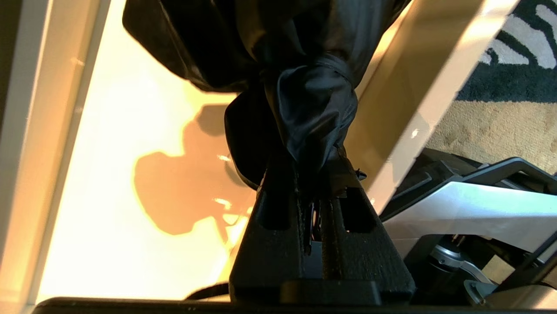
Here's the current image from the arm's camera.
Distance of point (188, 262) relative to the drawer at (86, 196)?
=> ~129 millimetres
Do you think point (188, 262) or the drawer at (86, 196) is closer to the camera?
=> the drawer at (86, 196)
From where this photo was taken, how far away is point (103, 245)?
=> ~286 millimetres
between point (70, 254) and point (489, 126) which is further from camera
=> point (489, 126)
Depth estimate for point (517, 121), please.
=> ~706 millimetres
How far from the camera would you say point (494, 212) is?
=> ~455 millimetres
Any idea how far point (70, 254) is from point (489, 126)?
=> ~861 millimetres
